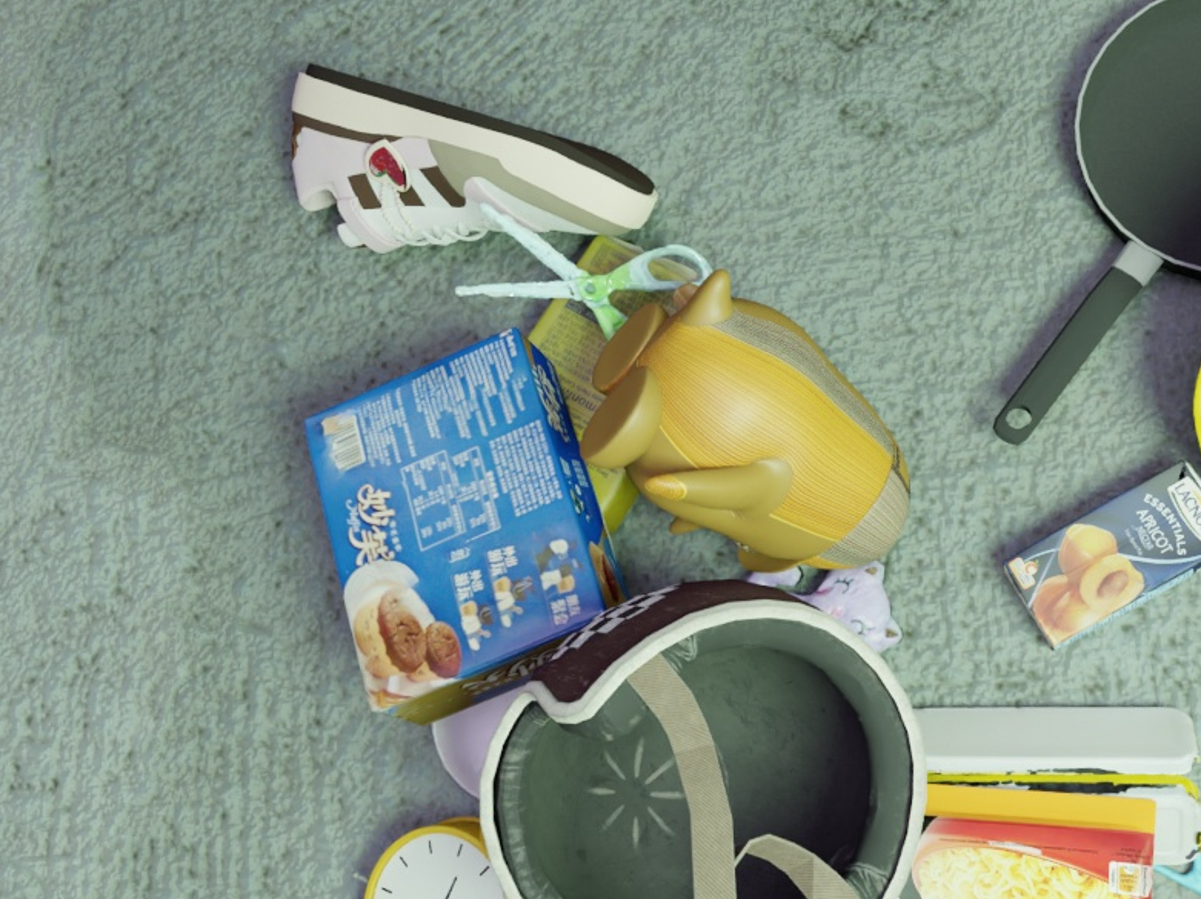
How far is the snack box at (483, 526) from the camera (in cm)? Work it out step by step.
Endpoints: (410, 372), (513, 682)
True size ≈ 20.4 cm
Apparent size = √((513 − 410)² + (682 − 372)²) = 327 px
Focal length ≈ 1410 px
Depth = focal length × true size / apparent size = 1410 × 20.4 / 327 = 88.0 cm
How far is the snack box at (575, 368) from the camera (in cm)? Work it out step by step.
Endpoints: (676, 263), (608, 532)
True size ≈ 19.0 cm
Apparent size = √((676 − 608)² + (532 − 263)²) = 277 px
Depth = focal length × true size / apparent size = 1410 × 19.0 / 277 = 96.7 cm
